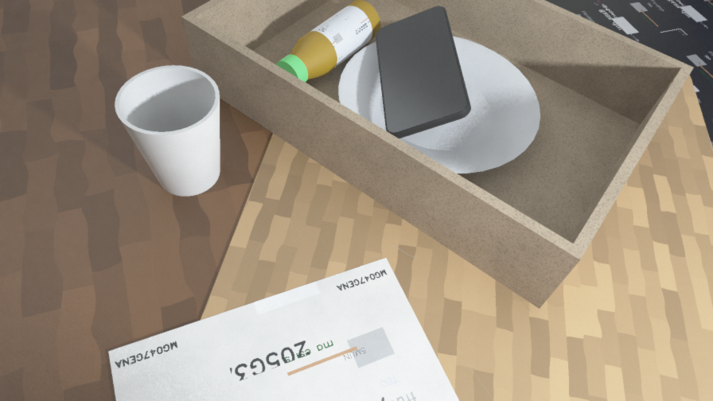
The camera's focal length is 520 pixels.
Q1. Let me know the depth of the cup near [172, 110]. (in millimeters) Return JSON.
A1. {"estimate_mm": 432}

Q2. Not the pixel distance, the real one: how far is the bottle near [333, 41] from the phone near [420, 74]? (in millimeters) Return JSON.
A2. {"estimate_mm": 96}

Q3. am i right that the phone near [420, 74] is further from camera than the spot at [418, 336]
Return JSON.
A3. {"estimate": true}

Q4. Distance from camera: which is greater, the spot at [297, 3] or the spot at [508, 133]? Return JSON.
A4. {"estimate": "spot at [297, 3]"}

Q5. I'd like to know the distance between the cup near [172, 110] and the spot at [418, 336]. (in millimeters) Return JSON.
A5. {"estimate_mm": 268}

